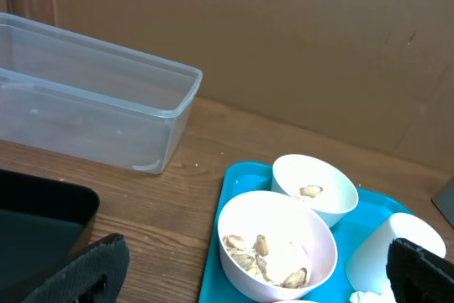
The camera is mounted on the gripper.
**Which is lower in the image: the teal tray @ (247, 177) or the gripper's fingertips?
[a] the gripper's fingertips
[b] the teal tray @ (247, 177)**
[a]

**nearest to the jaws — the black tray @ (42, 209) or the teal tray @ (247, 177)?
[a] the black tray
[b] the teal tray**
[a]

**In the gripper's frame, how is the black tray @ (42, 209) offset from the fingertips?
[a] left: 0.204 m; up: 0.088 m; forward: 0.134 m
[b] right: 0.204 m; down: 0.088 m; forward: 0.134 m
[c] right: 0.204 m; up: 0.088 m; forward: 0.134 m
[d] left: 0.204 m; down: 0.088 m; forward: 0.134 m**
[d]

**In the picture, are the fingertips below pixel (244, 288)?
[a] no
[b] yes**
[a]

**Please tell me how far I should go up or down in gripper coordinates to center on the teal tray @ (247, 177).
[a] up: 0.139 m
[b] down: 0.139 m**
[b]

